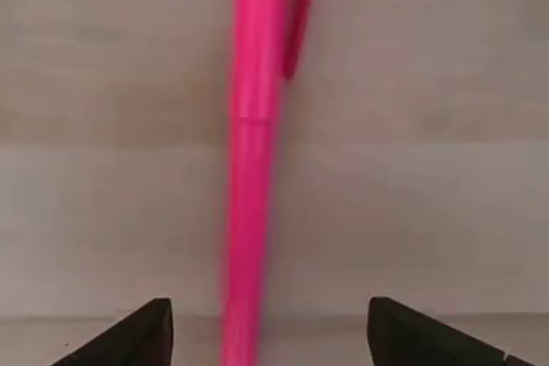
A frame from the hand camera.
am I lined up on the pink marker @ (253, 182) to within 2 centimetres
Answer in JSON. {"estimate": false}
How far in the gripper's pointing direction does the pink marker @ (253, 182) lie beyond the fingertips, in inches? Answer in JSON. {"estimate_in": 0.5}
